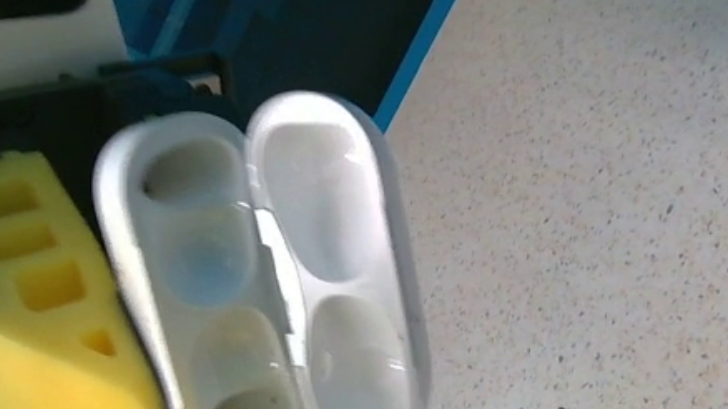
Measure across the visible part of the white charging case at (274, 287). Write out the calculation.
Physical size ≈ 4.7 cm
Endpoints: (131, 314), (412, 261)
Apparent size = √((412 − 131)² + (314 − 261)²) = 286 px
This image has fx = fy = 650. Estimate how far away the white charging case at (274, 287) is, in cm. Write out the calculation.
Distance from the camera = focal length × physical size ÷ apparent size = 650 × 4.7 ÷ 286 = 10.7 cm
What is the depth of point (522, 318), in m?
0.42
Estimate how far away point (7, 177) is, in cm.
12.4
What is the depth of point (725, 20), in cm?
37.1
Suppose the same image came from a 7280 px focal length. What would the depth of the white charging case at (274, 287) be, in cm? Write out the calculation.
Distance from the camera = focal length × physical size ÷ apparent size = 7280 × 4.7 ÷ 286 = 119.6 cm
